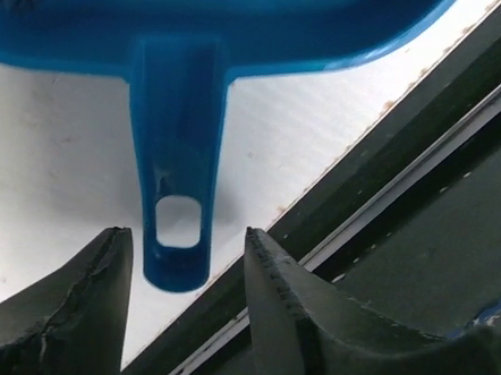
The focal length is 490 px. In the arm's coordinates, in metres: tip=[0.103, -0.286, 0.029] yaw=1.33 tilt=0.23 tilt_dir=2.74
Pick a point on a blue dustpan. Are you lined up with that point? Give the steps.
Blue dustpan: at (163, 18)
Spot straight below the gripper: (187, 222)
Gap right in the picture ≈ -0.005 m
Gap up in the picture ≈ 0.067 m
Picture right, in the arm's axes = (cos(yaw), sin(yaw)) = (cos(1.33), sin(1.33)) = (0.238, 0.971)
Picture up, in the arm's axes = (-sin(yaw), cos(yaw)) = (-0.971, 0.238)
Move = gap right · picture right + gap up · picture up = -0.005 · (0.238, 0.971) + 0.067 · (-0.971, 0.238) = (-0.066, 0.011) m
New position = tip + move = (0.103, -0.286) + (-0.066, 0.011) = (0.037, -0.275) m
Length of the move = √((-0.066)² + 0.011²) = 0.067 m
Lined up (within 0.02 m)? 0.067 ≥ 0.02, so no
